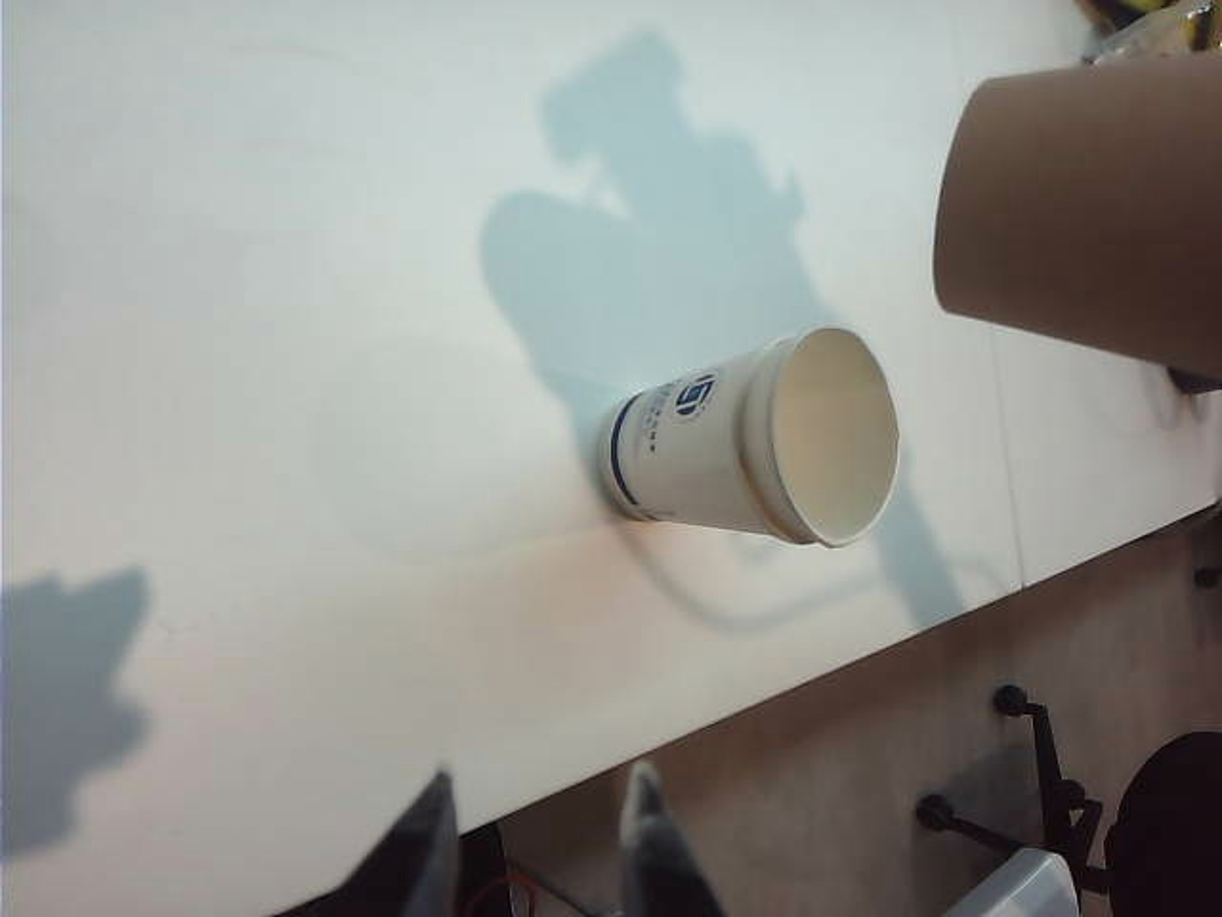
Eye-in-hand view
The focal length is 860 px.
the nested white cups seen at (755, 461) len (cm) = 11.4
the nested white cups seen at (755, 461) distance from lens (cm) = 28.1
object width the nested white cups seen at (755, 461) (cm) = 6.6
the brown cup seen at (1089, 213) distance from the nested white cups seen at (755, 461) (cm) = 13.1
